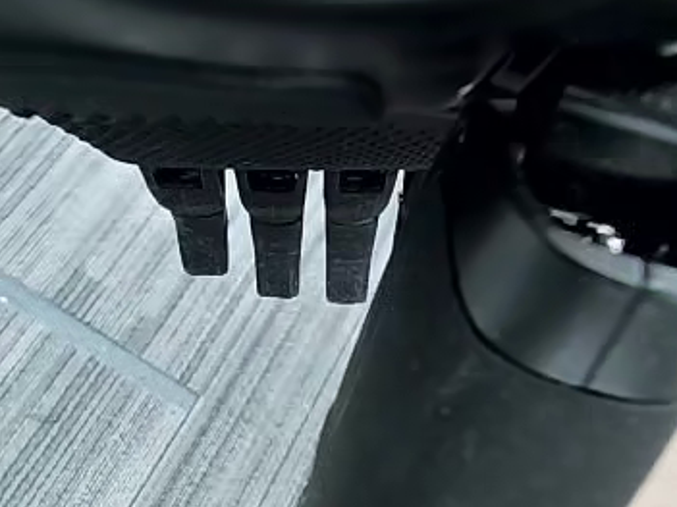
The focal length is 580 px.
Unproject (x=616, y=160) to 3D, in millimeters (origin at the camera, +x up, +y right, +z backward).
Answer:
(9, 27, -57)

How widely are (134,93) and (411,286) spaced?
34 mm

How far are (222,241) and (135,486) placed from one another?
1.538 ft

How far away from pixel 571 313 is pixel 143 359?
0.570 meters

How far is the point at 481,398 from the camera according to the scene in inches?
2.27

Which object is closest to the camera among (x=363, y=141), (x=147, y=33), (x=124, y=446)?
(x=147, y=33)

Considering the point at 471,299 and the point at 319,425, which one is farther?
the point at 319,425

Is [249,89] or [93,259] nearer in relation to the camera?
[249,89]

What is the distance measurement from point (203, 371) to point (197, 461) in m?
0.088

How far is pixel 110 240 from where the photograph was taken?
586 millimetres

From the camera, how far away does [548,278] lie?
0.053m

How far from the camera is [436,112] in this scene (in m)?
0.061

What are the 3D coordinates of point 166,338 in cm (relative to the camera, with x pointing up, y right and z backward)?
(-8.5, -17.1, -58.8)

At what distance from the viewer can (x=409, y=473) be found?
6.3 centimetres

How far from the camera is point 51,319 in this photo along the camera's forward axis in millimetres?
546

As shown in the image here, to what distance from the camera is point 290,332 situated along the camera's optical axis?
647 millimetres

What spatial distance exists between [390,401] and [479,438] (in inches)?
0.40

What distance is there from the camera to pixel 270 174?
124 millimetres

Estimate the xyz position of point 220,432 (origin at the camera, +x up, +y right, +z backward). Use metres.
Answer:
(-0.182, -0.118, -0.591)

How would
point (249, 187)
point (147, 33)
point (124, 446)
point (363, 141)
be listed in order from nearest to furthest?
1. point (147, 33)
2. point (363, 141)
3. point (249, 187)
4. point (124, 446)

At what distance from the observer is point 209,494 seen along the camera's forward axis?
0.573 metres

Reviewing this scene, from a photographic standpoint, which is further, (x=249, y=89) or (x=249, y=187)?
(x=249, y=187)
